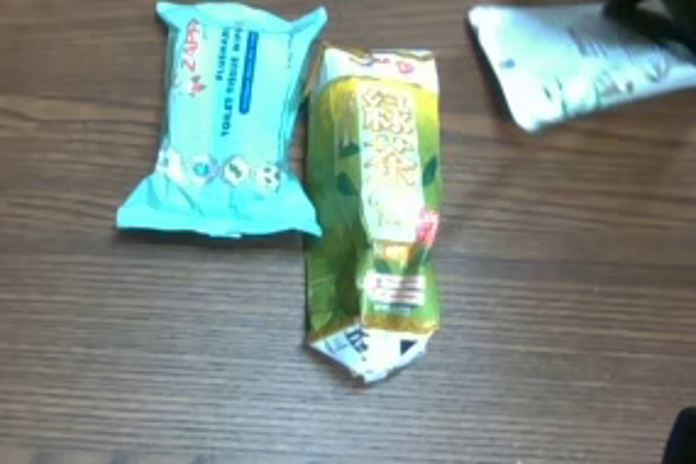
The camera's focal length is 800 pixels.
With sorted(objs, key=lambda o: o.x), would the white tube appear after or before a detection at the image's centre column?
after
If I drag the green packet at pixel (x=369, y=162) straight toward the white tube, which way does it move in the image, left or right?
right
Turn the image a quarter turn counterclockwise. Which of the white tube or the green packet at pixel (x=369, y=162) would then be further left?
the white tube
